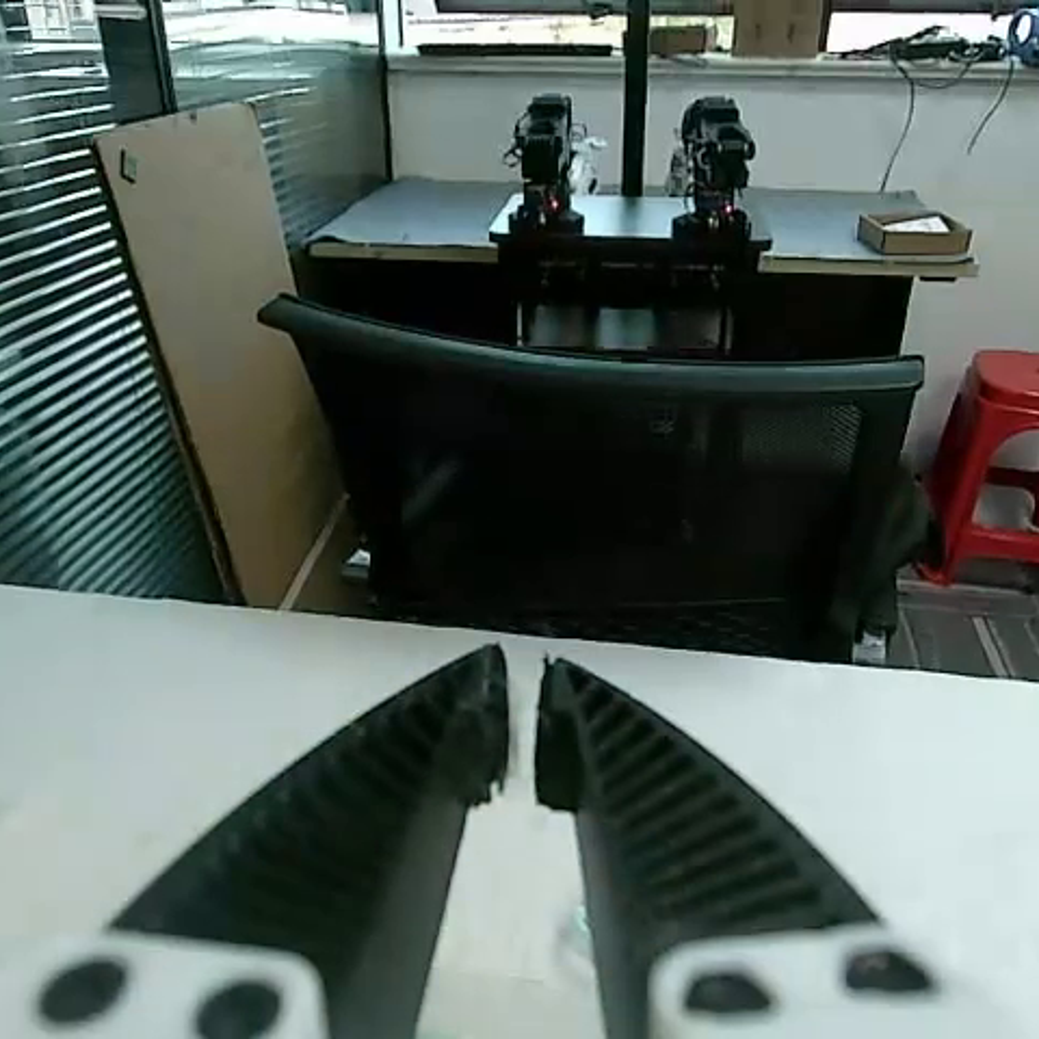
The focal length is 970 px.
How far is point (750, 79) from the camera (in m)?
2.03
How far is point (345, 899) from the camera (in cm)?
8.9
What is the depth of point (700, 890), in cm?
8.9
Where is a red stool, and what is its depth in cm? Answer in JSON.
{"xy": [1011, 390], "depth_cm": 193.9}
